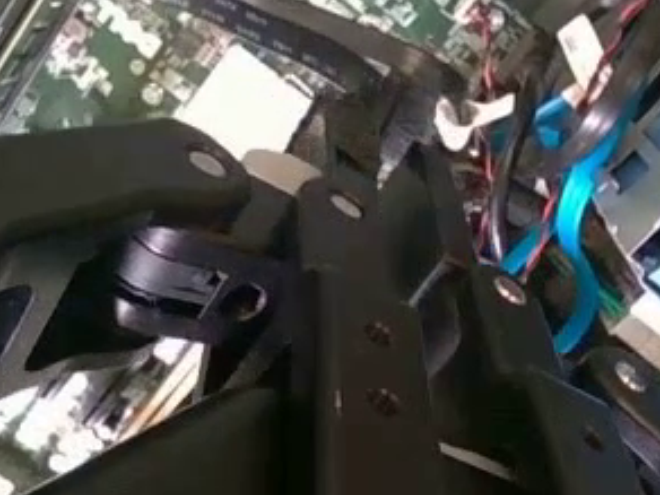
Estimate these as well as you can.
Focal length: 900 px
The spot at pixel <294, 254> and the spot at pixel <141, 89> differ in depth, and the closer of them is the spot at pixel <294, 254>.
Between the spot at pixel <145, 371> and the spot at pixel <342, 252>, the object deeper in the scene is the spot at pixel <145, 371>.
The distance from the camera to the spot at pixel <236, 181> is 11 centimetres.
The range from the camera to the spot at pixel <534, 89> is 27 centimetres.
Seen from the camera, the spot at pixel <267, 102> lies at a depth of 32 centimetres.
In the real scene, the spot at pixel <145, 371> and the spot at pixel <342, 252> are separated by 28 centimetres, point to point.
